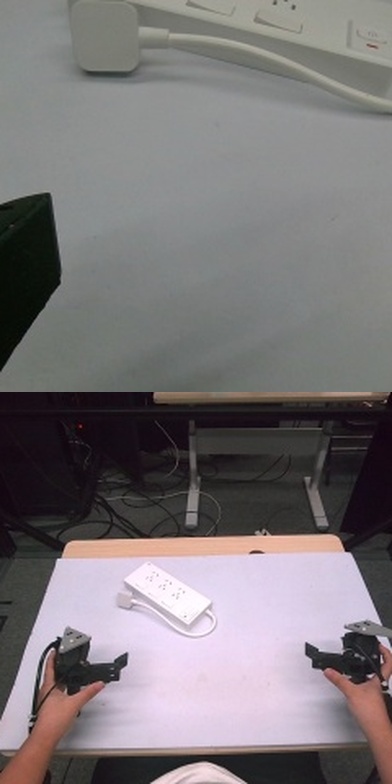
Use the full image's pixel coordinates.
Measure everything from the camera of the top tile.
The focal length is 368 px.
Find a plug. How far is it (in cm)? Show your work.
Pixel: (105, 34)
Opposite edges: (71, 37), (139, 37)
Size in the image = 139 - 71 = 68 px
Physical size ≈ 3.7 cm
Depth = focal length · physical size / size in the image = 368 · 3.7 / 68 = 20.0 cm
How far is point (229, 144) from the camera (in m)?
0.194
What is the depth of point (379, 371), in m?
0.134
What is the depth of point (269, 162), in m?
0.189
